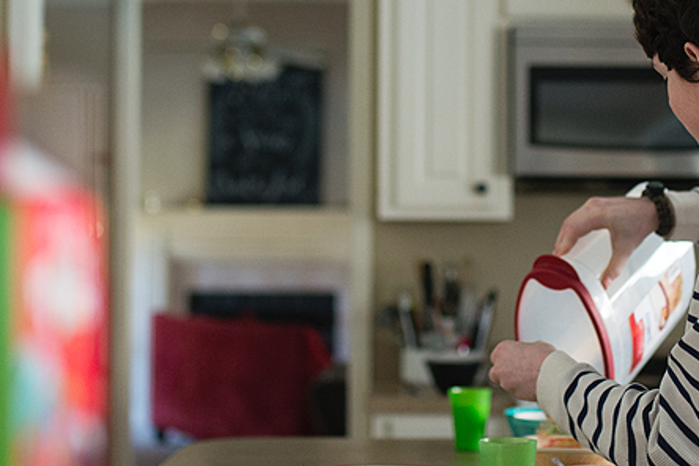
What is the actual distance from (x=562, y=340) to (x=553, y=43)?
1.85m

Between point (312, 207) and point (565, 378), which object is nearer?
point (565, 378)

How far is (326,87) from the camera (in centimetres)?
656

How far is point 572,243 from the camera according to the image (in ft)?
4.20

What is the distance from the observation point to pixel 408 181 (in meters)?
3.17

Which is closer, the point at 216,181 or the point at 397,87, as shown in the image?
the point at 397,87

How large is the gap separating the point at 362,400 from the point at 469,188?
2.38 ft

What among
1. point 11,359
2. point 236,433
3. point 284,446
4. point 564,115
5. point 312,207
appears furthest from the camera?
point 312,207

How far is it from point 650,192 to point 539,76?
175 centimetres

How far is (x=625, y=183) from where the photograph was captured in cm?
329

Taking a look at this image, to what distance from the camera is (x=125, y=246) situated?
153 inches

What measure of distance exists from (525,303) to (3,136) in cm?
107

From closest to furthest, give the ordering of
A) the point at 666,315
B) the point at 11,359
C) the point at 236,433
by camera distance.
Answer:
the point at 11,359, the point at 666,315, the point at 236,433

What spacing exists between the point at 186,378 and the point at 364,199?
2.66 metres

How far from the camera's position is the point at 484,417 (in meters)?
1.68

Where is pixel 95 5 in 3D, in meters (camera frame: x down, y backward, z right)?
(-1.33, -6.66, -1.48)

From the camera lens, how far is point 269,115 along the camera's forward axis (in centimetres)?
655

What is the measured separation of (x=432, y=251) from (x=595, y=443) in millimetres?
2436

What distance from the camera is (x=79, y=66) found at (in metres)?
6.86

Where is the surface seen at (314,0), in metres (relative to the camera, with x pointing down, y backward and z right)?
(-1.38, -6.66, -0.21)

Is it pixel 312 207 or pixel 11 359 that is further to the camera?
pixel 312 207

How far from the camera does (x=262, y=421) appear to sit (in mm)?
5335

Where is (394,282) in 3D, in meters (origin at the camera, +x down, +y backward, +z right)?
(0.15, -3.46, 0.14)
